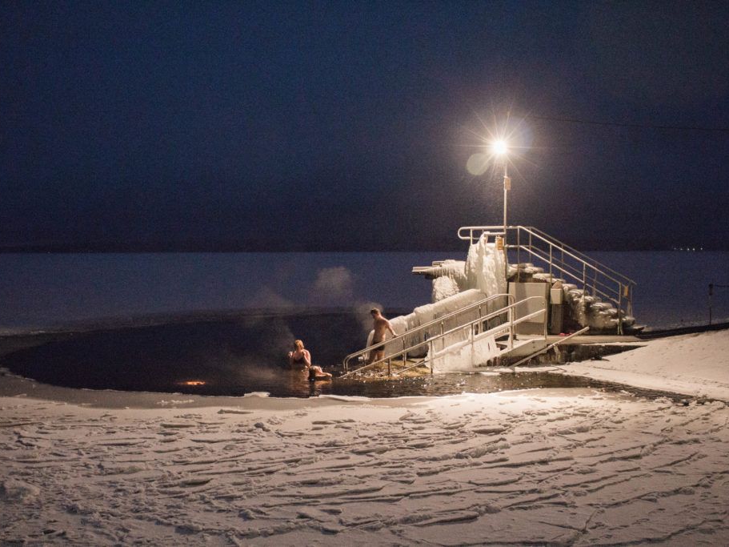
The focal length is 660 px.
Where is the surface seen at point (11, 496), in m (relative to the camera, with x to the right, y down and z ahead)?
(-3.44, 2.17, 6.31)

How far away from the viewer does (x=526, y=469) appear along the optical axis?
7140 mm

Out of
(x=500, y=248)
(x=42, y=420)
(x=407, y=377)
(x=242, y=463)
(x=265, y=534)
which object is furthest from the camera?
(x=500, y=248)

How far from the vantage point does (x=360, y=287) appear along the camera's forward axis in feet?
189

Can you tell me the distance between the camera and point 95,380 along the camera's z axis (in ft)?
45.5

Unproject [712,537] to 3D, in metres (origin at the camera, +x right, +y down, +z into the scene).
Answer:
(2.85, 2.16, 5.46)

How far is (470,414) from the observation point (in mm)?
9742

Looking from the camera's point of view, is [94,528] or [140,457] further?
[140,457]

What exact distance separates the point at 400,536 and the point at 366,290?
48.5m

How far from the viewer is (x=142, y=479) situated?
6.80 m

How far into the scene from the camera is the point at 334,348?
19.7 meters

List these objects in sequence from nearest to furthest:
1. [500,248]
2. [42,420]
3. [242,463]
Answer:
[242,463], [42,420], [500,248]

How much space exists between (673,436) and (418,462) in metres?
3.47

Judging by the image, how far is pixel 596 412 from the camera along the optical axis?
9.83 metres

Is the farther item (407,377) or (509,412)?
(407,377)

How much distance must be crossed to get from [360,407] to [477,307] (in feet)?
26.7

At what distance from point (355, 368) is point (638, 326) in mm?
8378

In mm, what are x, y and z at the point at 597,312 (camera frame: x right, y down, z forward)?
(6344, 1071, 18088)

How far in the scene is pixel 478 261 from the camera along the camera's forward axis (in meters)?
18.9

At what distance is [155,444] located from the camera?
8064 millimetres

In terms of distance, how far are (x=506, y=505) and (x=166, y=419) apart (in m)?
5.33

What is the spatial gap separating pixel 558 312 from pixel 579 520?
42.8 feet

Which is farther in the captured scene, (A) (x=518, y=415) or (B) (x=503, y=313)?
(B) (x=503, y=313)
